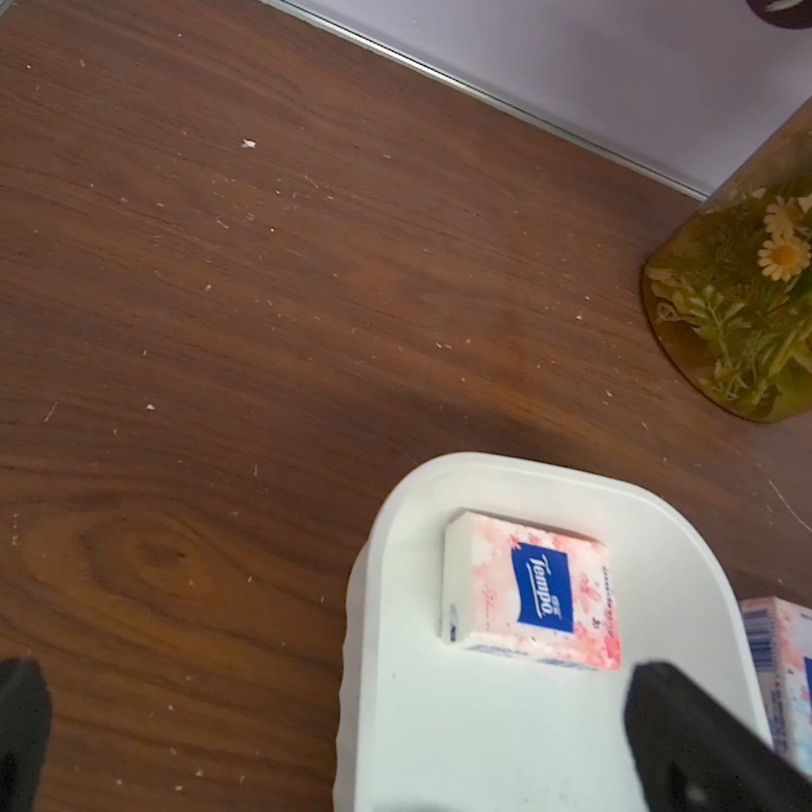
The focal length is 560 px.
> Along the approach axis only, how far from the fingertips to the white oblong plastic storage box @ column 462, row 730, in cm? Format: JSON
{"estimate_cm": 8.5}
> Would you say the white oblong plastic storage box is left or right of the gripper? Format: JSON
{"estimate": "right"}
> Quick one: in the hand's frame, is the white oblong plastic storage box up or down from the tool line, and how far, in cm? Format: JSON Use signs: + is up.
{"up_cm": -15.4}
